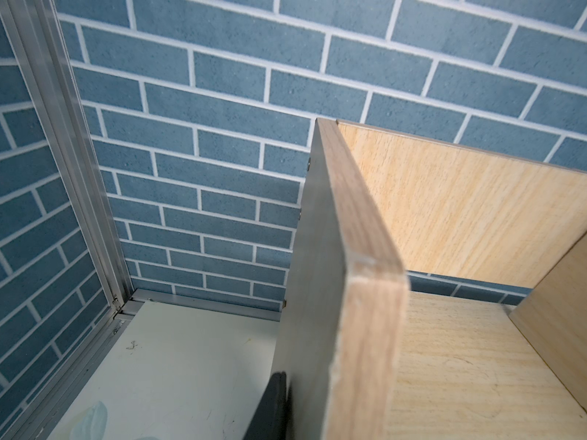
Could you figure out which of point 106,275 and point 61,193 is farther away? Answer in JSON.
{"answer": "point 106,275"}
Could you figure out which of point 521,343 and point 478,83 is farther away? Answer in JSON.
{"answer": "point 478,83"}
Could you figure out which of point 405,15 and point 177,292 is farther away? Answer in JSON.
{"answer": "point 177,292"}
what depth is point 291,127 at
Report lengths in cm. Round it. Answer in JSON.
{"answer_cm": 33}
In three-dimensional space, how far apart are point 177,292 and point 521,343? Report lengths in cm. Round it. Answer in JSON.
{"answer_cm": 54}
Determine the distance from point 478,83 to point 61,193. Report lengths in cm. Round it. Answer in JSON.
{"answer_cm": 57}
